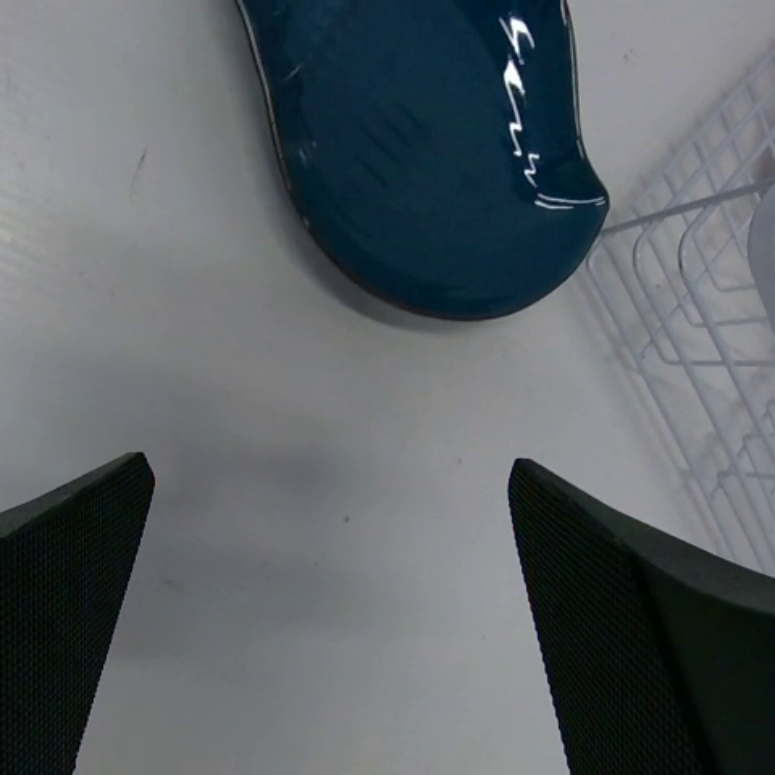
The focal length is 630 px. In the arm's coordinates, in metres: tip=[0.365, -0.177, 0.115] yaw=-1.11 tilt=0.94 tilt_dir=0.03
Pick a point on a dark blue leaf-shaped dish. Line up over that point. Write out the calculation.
Dark blue leaf-shaped dish: at (433, 146)
Where the gripper would land: (202, 422)
Error right in the picture ≈ 0.091 m
Error up in the picture ≈ 0.112 m
Picture right, in the arm's axes = (cos(yaw), sin(yaw)) = (cos(-1.11), sin(-1.11)) = (0.445, -0.896)
Picture up, in the arm's axes = (-sin(yaw), cos(yaw)) = (0.896, 0.445)
Move = error right × picture right + error up × picture up = 0.091 × (0.445, -0.896) + 0.112 × (0.896, 0.445) = (0.141, -0.032) m
New position = tip + move = (0.365, -0.177) + (0.141, -0.032) = (0.506, -0.209) m
Length of the move = √(0.141² + (-0.032)²) = 0.145 m
Already lined up (within 0.02 m)? 0.145 ≥ 0.02, so no
